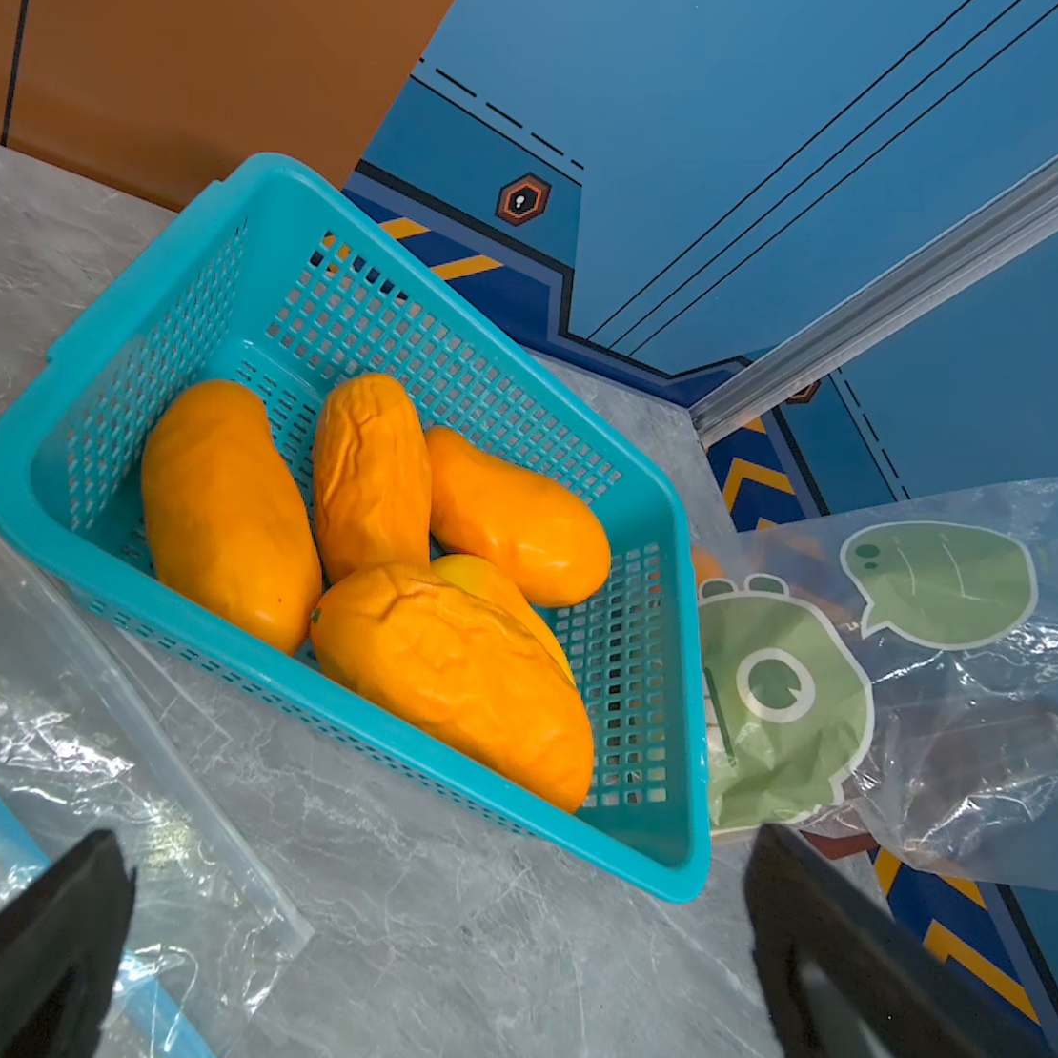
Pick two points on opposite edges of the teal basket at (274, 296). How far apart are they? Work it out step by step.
Physical size: about 35.5 cm
Opposite edges: (96, 301), (708, 824)
Size in the image = sqrt((708 - 96)^2 + (824 - 301)^2) = 805 px
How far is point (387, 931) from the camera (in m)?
0.311
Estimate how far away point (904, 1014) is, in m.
0.066
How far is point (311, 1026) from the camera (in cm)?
27.5
